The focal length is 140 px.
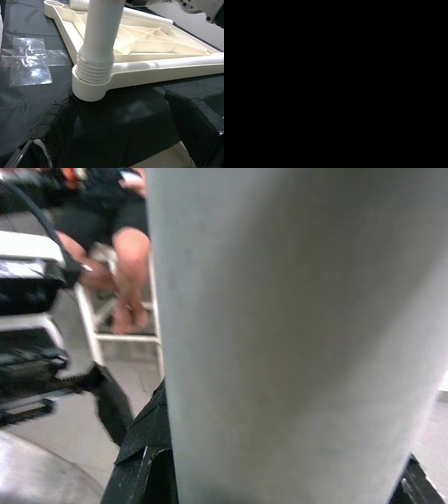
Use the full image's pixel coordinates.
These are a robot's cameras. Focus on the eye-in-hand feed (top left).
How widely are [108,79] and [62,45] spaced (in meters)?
0.163

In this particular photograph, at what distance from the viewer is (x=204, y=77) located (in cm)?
34.8

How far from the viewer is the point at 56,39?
0.306 m

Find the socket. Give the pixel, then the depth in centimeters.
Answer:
(92, 87), 17.5 centimeters

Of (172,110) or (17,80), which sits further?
(17,80)

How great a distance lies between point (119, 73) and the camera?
0.207 m

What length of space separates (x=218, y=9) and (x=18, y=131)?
11.11 inches

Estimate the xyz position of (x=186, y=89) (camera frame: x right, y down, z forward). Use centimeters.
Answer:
(14.5, 1.1, 28.5)

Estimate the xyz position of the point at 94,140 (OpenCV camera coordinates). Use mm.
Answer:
(-23, 68, 172)

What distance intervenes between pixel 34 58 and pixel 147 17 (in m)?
0.360

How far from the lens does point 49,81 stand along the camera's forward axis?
0.208 m

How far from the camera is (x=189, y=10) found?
0.227 meters

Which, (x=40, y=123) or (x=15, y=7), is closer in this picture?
(x=40, y=123)

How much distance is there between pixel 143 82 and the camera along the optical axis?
24.9cm

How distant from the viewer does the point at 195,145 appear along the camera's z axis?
71 mm

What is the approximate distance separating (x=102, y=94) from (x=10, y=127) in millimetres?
108

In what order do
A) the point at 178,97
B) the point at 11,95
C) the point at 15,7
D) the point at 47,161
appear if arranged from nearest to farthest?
the point at 47,161, the point at 178,97, the point at 11,95, the point at 15,7

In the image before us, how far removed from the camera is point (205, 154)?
2.55 inches
